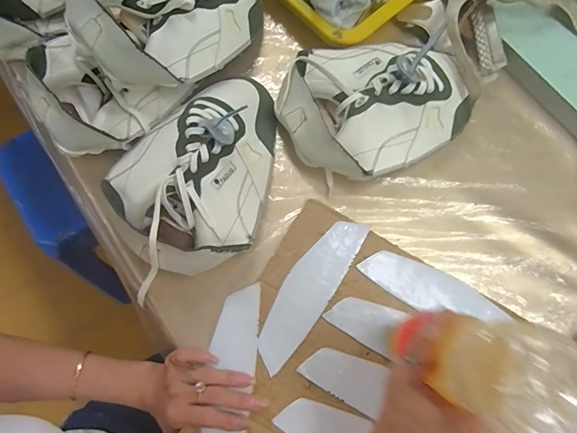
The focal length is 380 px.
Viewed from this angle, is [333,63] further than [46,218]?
No

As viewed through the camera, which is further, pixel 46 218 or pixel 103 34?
pixel 46 218

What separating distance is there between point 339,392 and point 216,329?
139 millimetres

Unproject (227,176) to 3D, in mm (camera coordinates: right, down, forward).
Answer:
(-65, -42, 405)

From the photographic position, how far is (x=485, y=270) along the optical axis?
1.398ft

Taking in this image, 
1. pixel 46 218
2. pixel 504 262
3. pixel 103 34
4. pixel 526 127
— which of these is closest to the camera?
pixel 103 34

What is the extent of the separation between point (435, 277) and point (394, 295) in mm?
50

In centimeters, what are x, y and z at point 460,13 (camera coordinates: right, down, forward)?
(20.4, -24.0, 46.2)

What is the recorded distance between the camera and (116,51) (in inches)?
15.35

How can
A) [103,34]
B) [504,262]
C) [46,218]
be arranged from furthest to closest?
[46,218], [504,262], [103,34]

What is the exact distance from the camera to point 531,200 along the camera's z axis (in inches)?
17.91

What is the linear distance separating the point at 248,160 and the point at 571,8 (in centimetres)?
44.5

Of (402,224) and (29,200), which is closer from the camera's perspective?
(402,224)

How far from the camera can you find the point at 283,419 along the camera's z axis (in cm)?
37.1

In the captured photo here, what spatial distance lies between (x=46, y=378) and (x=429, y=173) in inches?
18.47

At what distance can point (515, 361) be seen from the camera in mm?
199

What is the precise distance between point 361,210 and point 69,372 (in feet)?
1.166

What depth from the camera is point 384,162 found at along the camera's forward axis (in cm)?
42.6

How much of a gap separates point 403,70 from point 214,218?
258mm

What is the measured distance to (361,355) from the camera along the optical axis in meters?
0.395

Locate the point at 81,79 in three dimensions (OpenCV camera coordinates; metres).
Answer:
(-0.246, -0.163, 0.444)

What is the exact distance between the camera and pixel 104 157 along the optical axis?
43.4cm

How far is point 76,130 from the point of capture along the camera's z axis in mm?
405
